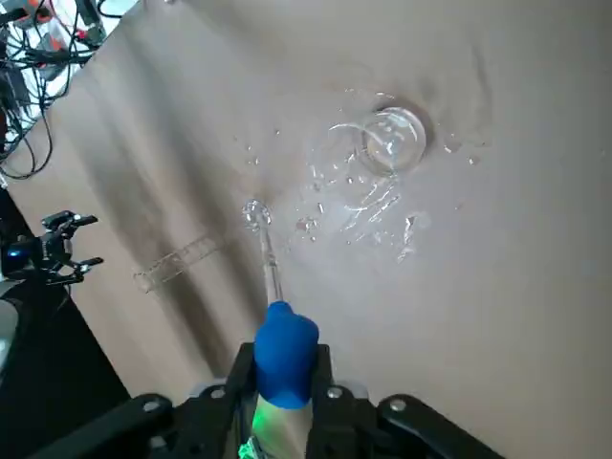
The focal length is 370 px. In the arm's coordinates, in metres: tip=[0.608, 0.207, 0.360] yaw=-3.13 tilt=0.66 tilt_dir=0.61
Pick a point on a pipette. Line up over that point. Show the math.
Pipette: at (273, 316)
Going straight down, the gripper lands at: (468, 158)
Error right in the picture ≈ -0.007 m
Error up in the picture ≈ 0.020 m (as if seen from straight overhead; perspective puts the point's pixel below the landing spot)
Picture right, in the arm's axes = (cos(yaw), sin(yaw)) = (cos(-3.13), sin(-3.13)) = (-1.000, -0.012)
Picture up, in the arm's axes = (-sin(yaw), cos(yaw)) = (0.012, -1.000)
Move = error right × picture right + error up × picture up = -0.007 × (-1.000, -0.012) + 0.020 × (0.012, -1.000) = (0.007, -0.020) m
New position = tip + move = (0.608, 0.207) + (0.007, -0.020) = (0.615, 0.187) m
Distance to move = √(0.007² + (-0.020)²) = 0.021 m
Lined up before the move (within 0.02 m)? 0.021 ≥ 0.02, so no
